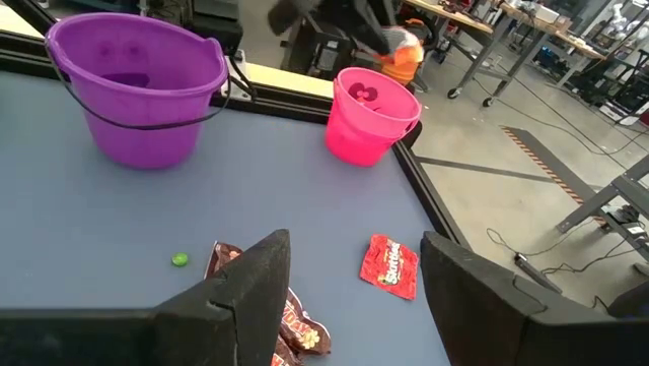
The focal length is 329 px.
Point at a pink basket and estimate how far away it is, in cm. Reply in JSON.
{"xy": [367, 117], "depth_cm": 48.3}
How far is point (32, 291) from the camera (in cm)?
27.1
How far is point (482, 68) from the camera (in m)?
3.513
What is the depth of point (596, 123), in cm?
504.1
